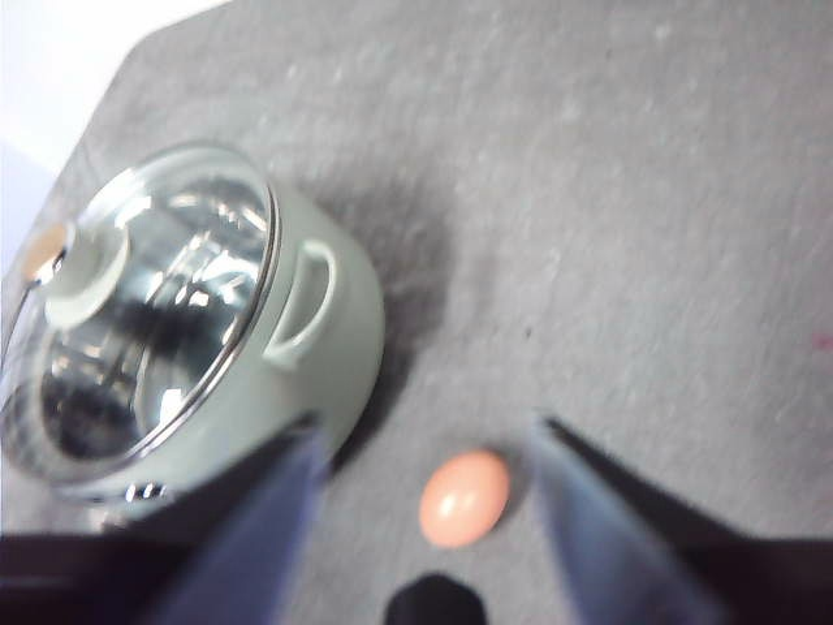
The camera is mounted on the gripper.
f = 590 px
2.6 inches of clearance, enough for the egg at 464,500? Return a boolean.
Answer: True
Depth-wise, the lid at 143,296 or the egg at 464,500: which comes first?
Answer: The egg
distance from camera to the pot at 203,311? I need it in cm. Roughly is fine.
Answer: About 46 centimetres
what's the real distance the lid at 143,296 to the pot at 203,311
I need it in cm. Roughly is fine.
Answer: About 4 centimetres
